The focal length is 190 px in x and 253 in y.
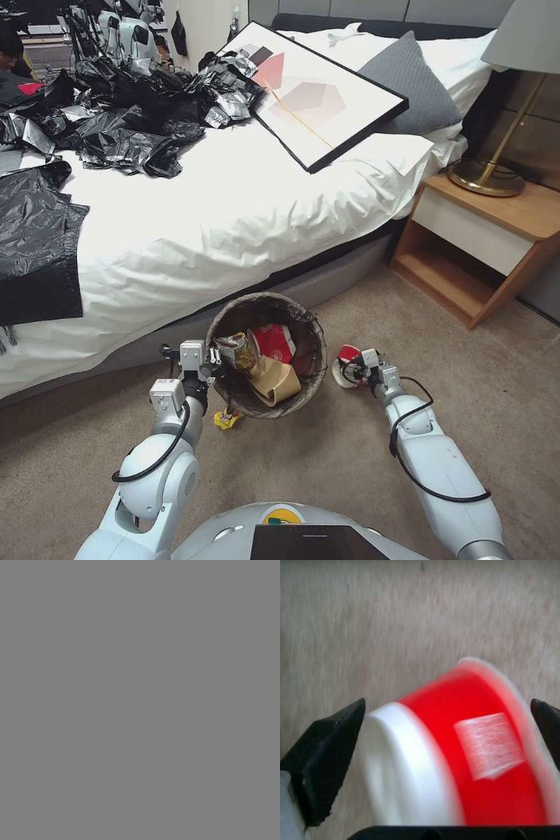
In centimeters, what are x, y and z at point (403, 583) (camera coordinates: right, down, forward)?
(-2.6, -13.9, 30.3)

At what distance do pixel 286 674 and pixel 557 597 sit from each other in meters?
0.433

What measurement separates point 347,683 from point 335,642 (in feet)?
0.168

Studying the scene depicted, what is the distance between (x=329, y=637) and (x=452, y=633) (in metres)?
0.164

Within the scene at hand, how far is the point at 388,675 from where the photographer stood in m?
0.234

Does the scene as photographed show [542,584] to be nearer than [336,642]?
No

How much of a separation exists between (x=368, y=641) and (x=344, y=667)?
4.1cm

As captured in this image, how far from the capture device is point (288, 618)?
0.837ft

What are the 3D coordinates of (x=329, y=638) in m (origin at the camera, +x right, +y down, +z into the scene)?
(-0.114, -0.058, 0.248)

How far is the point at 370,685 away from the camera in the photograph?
22.7 centimetres

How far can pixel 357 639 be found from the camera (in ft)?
0.825

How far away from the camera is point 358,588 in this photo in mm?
289

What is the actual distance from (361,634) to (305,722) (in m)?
0.105

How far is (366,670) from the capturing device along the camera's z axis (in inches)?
9.21

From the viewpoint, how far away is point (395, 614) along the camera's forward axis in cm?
27.5

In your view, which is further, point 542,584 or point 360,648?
point 542,584

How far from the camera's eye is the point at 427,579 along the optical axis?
312 mm

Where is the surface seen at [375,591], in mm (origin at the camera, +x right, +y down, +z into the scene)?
(-67, -123, 290)

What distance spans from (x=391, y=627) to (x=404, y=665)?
52 millimetres

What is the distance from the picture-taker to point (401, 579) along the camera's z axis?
0.306 meters
